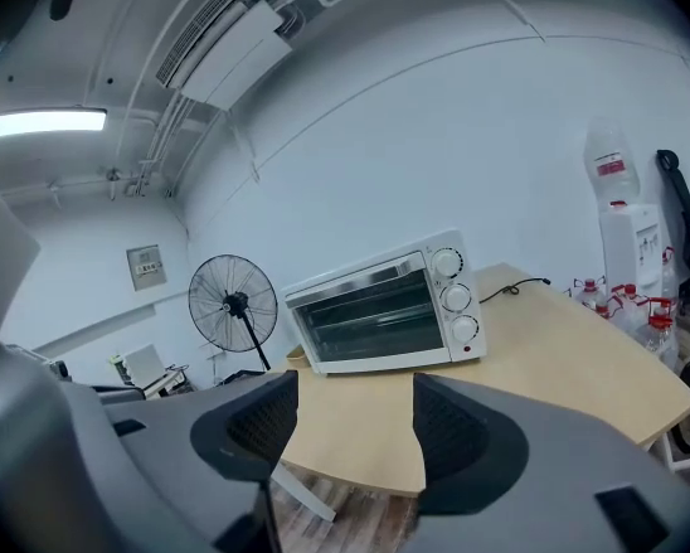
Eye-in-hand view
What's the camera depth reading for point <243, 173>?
approximately 65.2 inches
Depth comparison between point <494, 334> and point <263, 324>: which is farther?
point <263, 324>
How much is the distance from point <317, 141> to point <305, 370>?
approximately 59.4 inches
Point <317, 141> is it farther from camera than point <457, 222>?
yes
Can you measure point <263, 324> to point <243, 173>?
approximately 58.4 inches
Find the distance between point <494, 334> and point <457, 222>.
approximately 33.0 inches
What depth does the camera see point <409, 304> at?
approximately 13.9 inches
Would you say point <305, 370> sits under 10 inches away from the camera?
no
